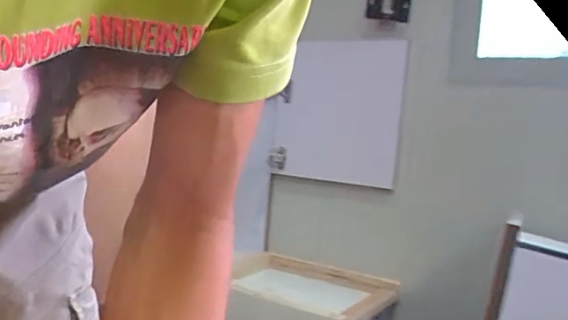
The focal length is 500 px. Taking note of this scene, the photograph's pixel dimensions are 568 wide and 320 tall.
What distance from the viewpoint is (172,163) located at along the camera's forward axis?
311 millimetres

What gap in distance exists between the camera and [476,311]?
1.090 meters

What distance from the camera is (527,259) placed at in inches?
45.79

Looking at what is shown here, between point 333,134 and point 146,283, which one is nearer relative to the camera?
point 146,283

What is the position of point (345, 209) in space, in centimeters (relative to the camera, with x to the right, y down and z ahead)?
(16.5, 13.4, 135.9)

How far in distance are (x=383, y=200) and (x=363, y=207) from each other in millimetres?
56

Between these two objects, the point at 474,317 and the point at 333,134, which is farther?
the point at 333,134

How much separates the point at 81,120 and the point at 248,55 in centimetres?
9.4

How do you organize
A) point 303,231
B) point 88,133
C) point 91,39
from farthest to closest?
point 303,231 > point 88,133 > point 91,39

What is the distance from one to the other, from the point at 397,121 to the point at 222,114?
3.328ft

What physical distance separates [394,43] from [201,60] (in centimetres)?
105.8

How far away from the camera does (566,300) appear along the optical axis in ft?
3.047

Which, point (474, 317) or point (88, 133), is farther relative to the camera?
point (474, 317)

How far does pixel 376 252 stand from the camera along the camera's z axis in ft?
4.019

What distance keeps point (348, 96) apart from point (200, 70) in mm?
1047

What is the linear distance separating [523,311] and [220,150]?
100.6 centimetres

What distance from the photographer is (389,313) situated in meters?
1.324

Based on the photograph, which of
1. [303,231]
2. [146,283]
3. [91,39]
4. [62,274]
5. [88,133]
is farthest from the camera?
[303,231]

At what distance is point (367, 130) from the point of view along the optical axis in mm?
1276

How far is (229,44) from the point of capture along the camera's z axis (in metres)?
0.265

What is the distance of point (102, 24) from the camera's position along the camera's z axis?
236 millimetres

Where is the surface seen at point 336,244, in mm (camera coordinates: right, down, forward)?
(139, 226, 1344)

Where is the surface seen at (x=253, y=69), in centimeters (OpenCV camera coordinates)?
(-1.7, -5.0, 28.1)
